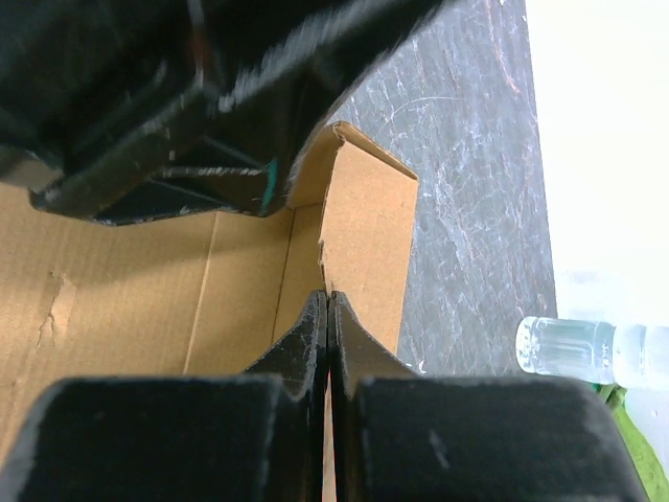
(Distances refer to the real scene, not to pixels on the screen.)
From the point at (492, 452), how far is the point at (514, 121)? around 53.1 cm
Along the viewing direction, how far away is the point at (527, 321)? around 47.4 cm
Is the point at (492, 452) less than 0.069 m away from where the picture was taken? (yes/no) yes
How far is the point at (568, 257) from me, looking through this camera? around 57.5 cm
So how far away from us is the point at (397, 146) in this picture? around 32.4 cm
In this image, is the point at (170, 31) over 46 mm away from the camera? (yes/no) yes
